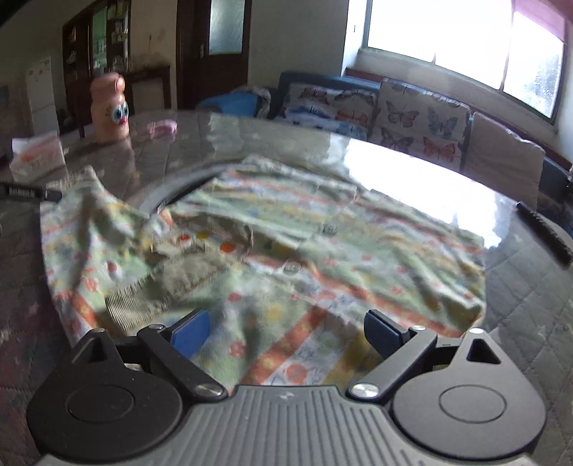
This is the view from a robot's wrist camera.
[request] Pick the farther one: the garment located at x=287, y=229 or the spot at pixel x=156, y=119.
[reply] The spot at pixel x=156, y=119.
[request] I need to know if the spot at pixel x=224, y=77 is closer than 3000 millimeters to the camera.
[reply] Yep.
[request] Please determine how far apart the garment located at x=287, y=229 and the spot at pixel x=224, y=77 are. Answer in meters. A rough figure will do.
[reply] Around 2.55 meters.
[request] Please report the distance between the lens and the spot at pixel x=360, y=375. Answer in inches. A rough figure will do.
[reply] Around 5 inches.
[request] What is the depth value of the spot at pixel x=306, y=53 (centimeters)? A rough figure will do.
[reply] Around 159 centimeters.
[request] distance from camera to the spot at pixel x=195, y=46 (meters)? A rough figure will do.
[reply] Around 2.05 meters.
